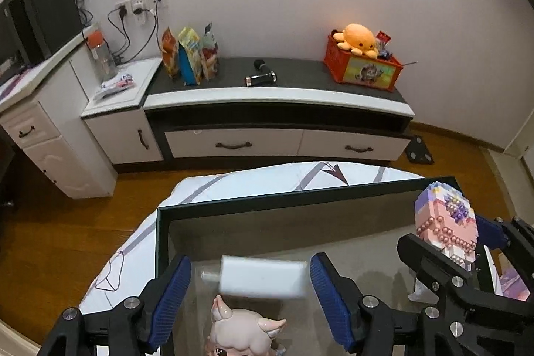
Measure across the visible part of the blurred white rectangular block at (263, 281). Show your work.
True span ≈ 2.2 cm
Endpoints: (262, 298), (265, 258)
Span in pixels = √((265 − 262)² + (298 − 258)²) = 40 px
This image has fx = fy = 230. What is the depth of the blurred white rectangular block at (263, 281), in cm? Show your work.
Distance from the camera = focal length × true span ÷ span in pixels = 230 × 2.2 ÷ 40 = 12.7 cm
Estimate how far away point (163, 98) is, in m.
0.663
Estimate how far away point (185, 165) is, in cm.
92.0
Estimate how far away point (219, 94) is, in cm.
67.2
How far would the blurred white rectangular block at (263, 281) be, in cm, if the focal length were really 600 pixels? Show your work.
Distance from the camera = focal length × true span ÷ span in pixels = 600 × 2.2 ÷ 40 = 33.0 cm
